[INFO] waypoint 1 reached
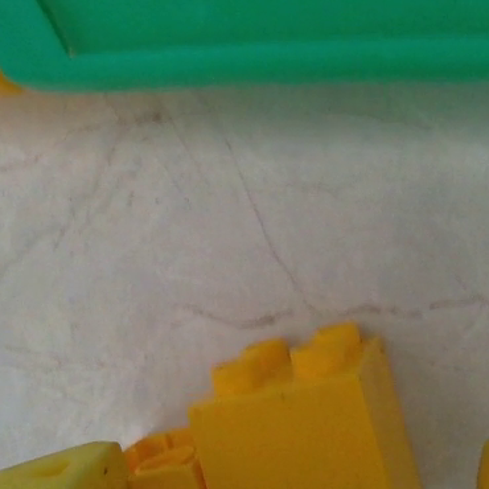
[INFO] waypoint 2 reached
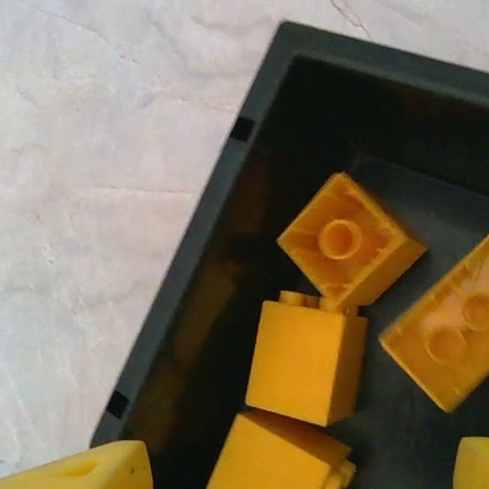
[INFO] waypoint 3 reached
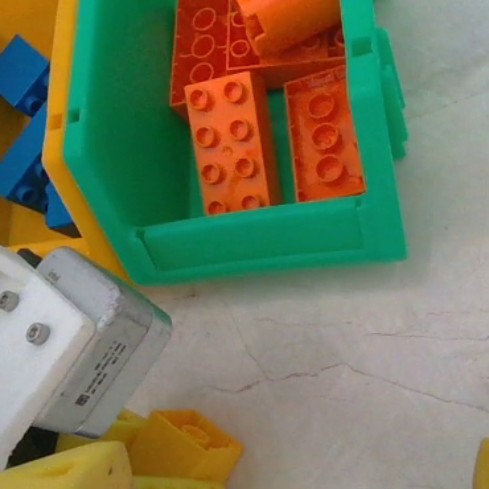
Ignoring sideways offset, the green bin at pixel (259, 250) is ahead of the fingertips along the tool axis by 12.2 cm.
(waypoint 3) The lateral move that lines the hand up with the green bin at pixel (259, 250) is 1.5 cm left.
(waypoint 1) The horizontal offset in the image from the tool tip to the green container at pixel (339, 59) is 0.5 cm right.
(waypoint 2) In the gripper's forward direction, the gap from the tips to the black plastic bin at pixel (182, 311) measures 6.6 cm.
